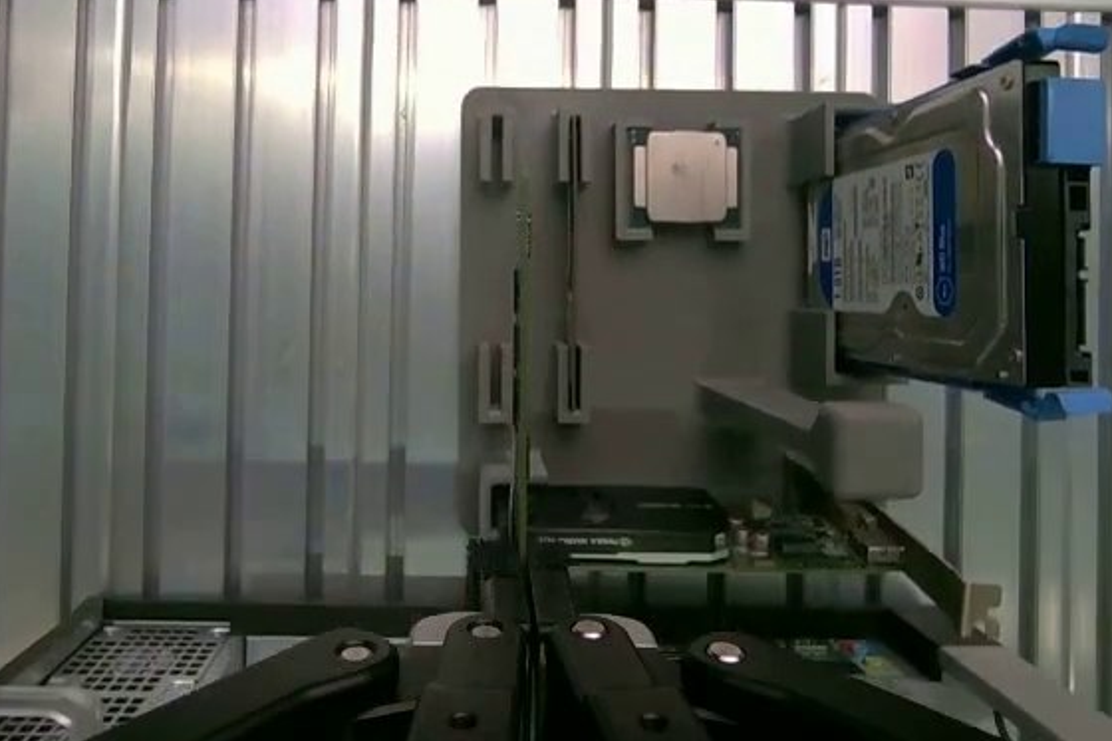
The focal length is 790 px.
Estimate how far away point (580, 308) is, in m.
0.379
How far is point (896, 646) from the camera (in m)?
0.357
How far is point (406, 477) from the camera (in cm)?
38.2
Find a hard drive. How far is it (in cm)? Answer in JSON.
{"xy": [950, 215], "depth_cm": 26.8}
